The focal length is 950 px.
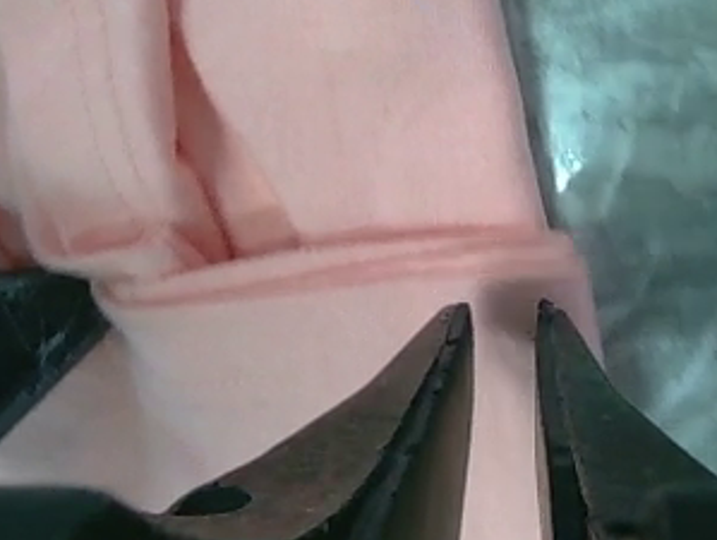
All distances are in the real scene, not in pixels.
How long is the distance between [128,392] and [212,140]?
0.070m

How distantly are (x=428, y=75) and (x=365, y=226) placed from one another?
0.101 ft

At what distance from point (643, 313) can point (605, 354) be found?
0.012m

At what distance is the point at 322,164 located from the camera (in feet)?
0.529

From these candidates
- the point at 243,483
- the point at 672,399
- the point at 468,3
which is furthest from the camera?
the point at 672,399

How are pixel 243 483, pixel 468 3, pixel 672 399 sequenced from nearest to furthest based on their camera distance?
pixel 243 483 → pixel 468 3 → pixel 672 399

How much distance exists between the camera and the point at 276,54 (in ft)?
0.508

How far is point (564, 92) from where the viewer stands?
0.144m

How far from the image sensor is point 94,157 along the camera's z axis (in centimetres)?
17.5

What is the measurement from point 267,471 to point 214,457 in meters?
0.126

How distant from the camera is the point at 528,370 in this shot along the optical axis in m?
0.160

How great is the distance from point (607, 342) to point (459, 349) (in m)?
0.040

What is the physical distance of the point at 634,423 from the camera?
9.4 cm

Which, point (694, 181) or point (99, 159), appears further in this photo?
point (99, 159)

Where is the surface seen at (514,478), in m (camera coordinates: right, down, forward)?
(0.028, 0.038, 0.172)

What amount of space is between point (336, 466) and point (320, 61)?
0.268 ft

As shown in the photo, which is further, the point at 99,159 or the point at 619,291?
the point at 99,159

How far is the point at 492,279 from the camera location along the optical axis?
0.154 m

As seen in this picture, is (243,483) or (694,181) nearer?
(243,483)

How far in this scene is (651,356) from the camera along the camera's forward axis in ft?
0.511

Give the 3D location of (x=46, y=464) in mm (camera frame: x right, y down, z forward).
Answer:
(-74, 47, 249)

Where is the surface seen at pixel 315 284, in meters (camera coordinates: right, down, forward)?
(-0.007, 0.002, 0.171)

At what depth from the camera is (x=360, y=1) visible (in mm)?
143
